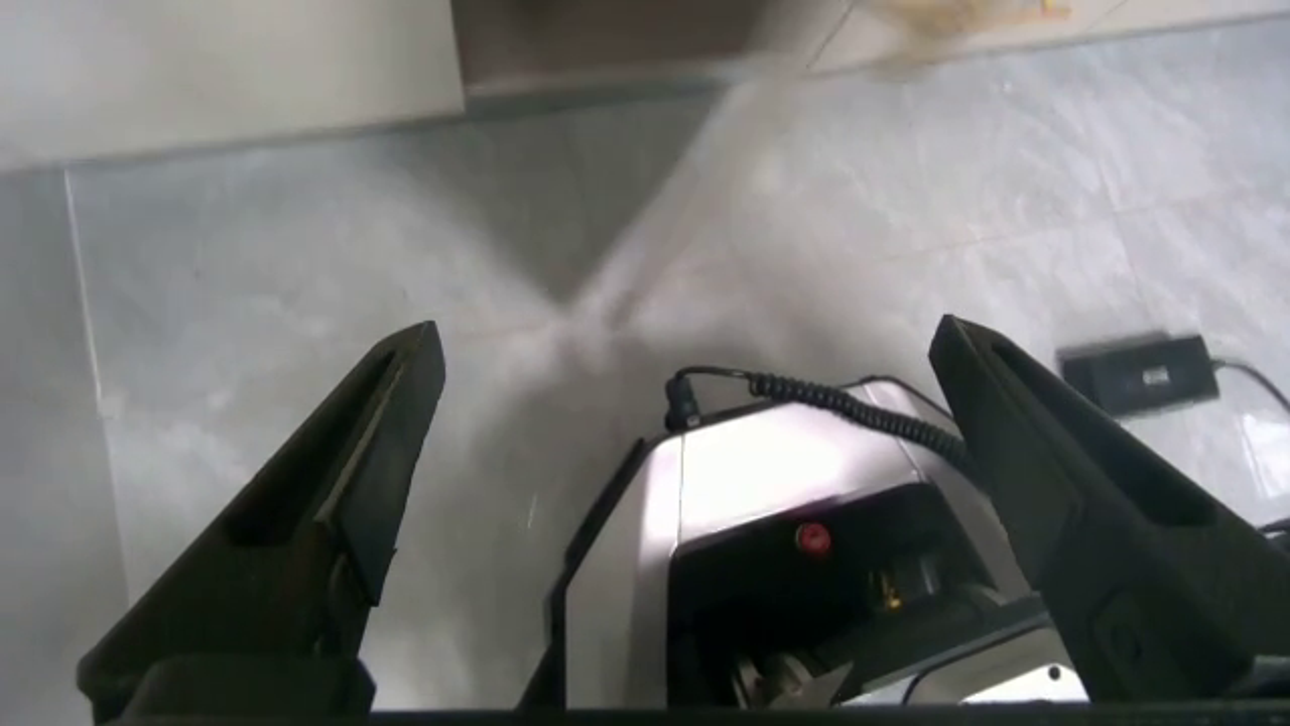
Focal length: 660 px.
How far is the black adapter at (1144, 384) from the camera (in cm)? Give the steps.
Actual size ~ 10.3 cm
Endpoints: (1137, 338), (1149, 411)
Size in the image = sqrt((1149 - 1137)**2 + (411 - 338)**2) = 74 px
Distance = focal length * actual size / size in the image = 660 * 10.3 / 74 = 91.9 cm
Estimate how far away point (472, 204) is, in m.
0.787
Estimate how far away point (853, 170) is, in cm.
89.5
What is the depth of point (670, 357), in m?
0.809
